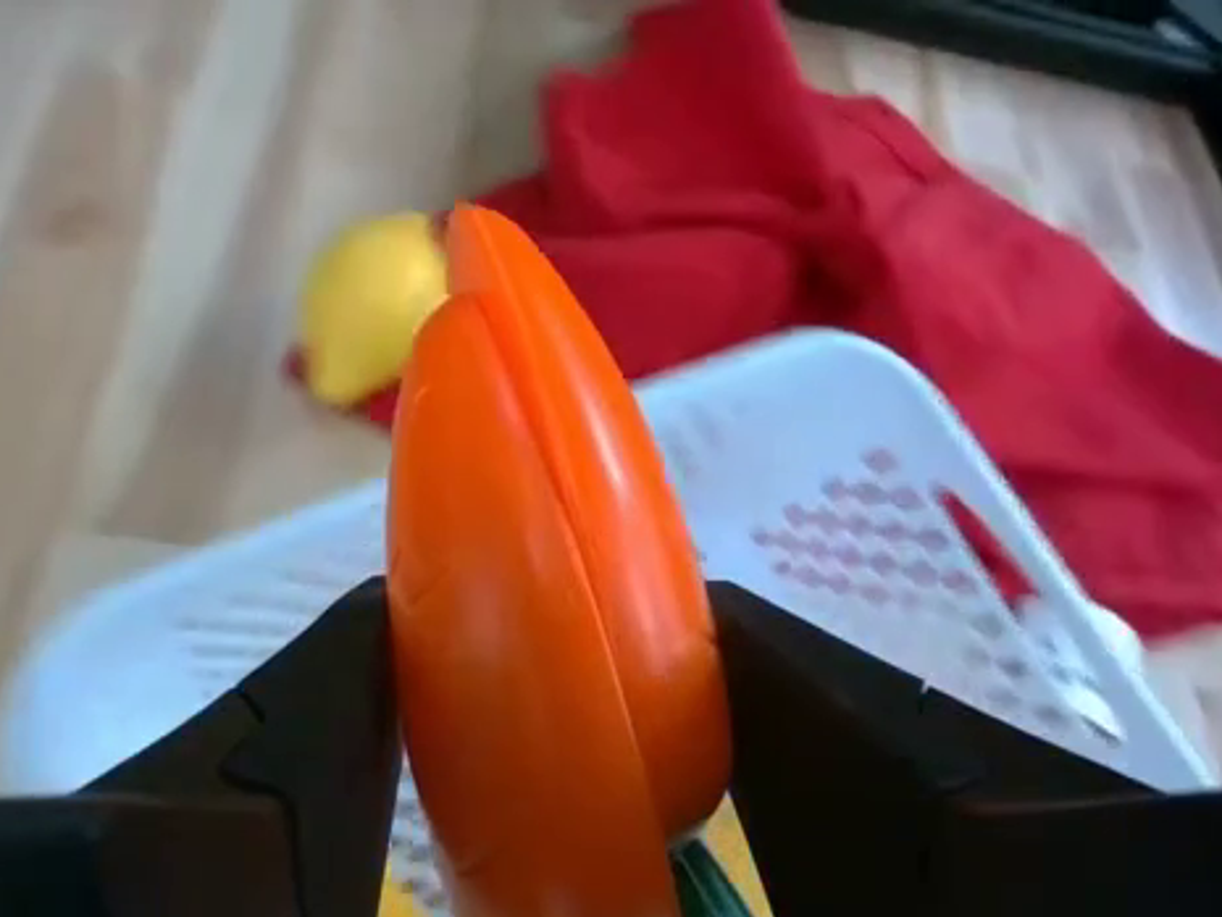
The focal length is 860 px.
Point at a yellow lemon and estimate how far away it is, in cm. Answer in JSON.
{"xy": [377, 290], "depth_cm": 23.5}
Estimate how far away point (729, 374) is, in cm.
18.6
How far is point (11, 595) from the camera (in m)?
0.219
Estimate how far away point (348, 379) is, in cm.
24.3
